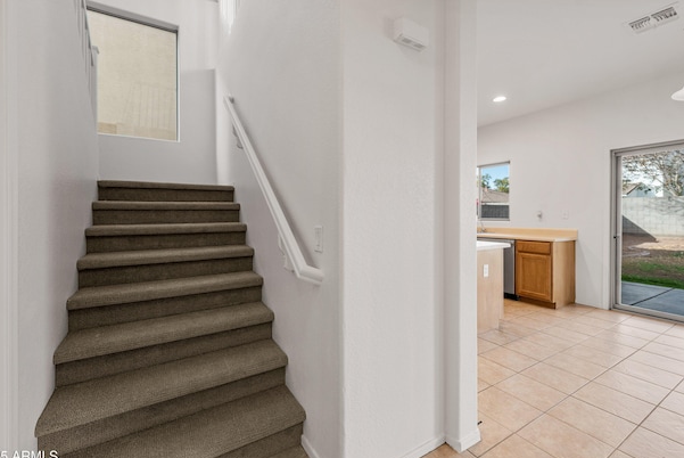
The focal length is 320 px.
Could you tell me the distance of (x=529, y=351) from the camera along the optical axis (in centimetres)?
281

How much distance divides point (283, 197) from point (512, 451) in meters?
1.79

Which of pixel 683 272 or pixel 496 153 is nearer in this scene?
pixel 683 272

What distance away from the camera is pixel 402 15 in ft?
4.76

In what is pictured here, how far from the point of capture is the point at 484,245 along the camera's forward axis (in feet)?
10.2

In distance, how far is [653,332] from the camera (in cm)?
327

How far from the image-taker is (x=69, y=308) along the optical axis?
5.47ft

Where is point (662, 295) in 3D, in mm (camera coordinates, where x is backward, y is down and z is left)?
(-3901, 818, -3931)

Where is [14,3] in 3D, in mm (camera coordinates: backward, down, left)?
(-1143, -802, 1171)

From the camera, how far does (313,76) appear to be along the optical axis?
4.89 feet

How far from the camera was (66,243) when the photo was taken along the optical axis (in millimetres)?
1728

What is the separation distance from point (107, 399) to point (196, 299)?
0.68 metres

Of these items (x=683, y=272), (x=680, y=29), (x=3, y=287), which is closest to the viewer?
(x=3, y=287)

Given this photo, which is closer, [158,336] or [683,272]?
[158,336]

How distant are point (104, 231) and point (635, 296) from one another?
224 inches

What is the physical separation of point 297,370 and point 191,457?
57 centimetres

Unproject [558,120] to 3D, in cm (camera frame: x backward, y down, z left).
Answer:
(-442, -149, -297)

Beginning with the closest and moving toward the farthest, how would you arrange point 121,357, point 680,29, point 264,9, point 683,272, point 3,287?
point 3,287, point 121,357, point 264,9, point 680,29, point 683,272

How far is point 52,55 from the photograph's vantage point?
1.59m

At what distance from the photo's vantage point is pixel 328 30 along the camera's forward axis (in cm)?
136

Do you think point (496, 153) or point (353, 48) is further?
point (496, 153)

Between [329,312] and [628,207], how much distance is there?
14.8ft

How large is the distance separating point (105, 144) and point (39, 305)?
10.2ft
